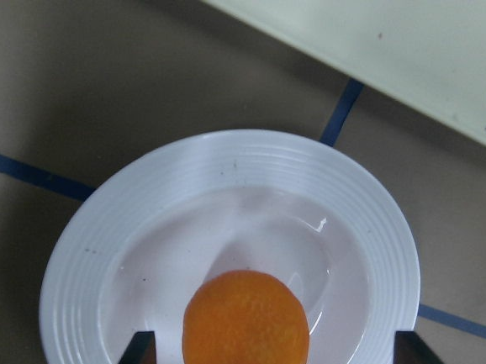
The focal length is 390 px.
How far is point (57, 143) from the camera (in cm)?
21.1
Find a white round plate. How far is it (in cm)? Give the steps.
Pixel: (277, 203)
Endpoints: (48, 266), (418, 266)
Apparent size = 418 - 48 = 370 px
Real size ~ 20.6 cm
Depth = focal length * real size / apparent size = 390 * 20.6 / 370 = 21.7 cm
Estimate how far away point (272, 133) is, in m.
0.194
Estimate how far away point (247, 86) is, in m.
0.219
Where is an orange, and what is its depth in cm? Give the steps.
Pixel: (245, 324)
Endpoints: (182, 336), (309, 336)
Apparent size = 309 - 182 = 127 px
Real size ~ 6.6 cm
Depth = focal length * real size / apparent size = 390 * 6.6 / 127 = 20.3 cm
